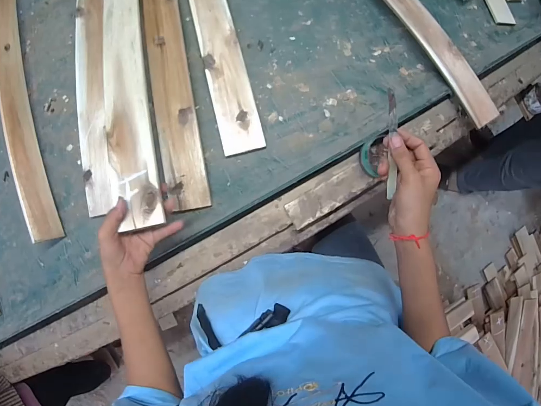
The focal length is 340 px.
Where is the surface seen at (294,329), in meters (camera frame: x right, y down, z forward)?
(0.029, 0.141, 0.357)

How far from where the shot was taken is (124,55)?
468mm

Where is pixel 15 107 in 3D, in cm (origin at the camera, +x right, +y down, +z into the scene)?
(-51.0, -19.3, 51.2)

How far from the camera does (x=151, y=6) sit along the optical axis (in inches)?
21.73

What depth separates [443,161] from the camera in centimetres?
130.0

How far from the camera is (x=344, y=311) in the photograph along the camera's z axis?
403 mm

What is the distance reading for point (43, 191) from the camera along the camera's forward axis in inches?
21.38

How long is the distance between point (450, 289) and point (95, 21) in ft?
5.542

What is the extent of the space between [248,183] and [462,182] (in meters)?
1.228

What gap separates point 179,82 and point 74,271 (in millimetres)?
407

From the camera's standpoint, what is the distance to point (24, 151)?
521 millimetres

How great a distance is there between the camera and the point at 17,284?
22.21 inches

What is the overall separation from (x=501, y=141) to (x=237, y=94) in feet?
5.103

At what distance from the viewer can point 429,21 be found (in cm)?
53.2

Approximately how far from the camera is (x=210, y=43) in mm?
559

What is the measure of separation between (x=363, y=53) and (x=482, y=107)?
25.1 cm

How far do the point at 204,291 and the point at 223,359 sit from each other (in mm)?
212

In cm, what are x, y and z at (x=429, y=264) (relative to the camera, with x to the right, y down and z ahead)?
(18.8, 7.3, 36.1)
